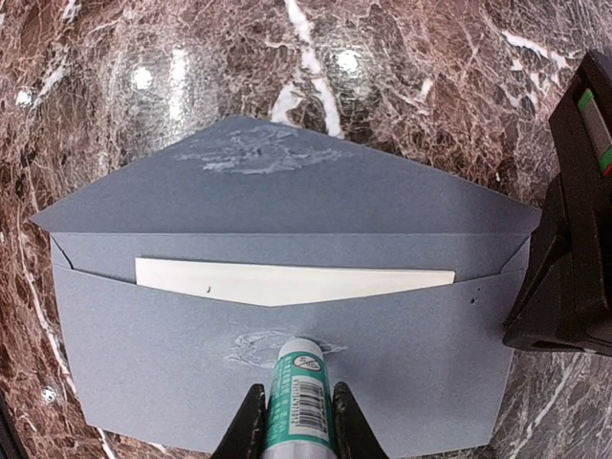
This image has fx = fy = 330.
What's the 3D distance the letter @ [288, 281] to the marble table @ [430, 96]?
91 millimetres
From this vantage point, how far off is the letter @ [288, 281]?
121 millimetres
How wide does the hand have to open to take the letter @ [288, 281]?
14 millimetres
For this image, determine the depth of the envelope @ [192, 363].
127 millimetres
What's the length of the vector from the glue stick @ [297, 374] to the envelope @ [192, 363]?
57 millimetres
